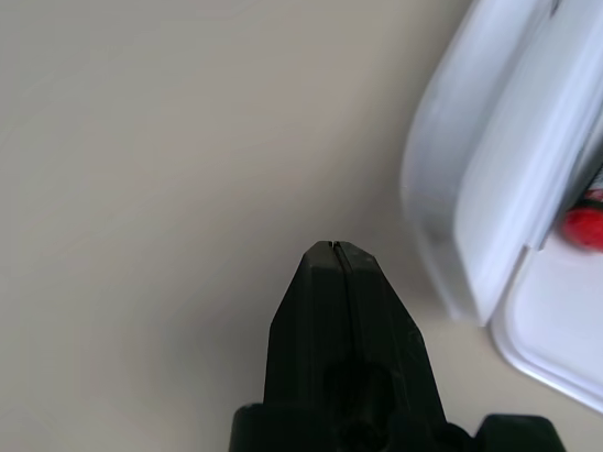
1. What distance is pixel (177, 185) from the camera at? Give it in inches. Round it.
Around 6 inches.
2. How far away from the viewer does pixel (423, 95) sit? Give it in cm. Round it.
It's roughly 15 centimeters from the lens.
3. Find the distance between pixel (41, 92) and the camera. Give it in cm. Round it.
18 centimeters or so.
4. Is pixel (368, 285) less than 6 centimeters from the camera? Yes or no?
No
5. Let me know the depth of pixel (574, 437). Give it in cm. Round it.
Depth: 11 centimeters.
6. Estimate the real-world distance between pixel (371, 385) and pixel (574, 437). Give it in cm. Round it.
Somewhere around 8 centimeters.
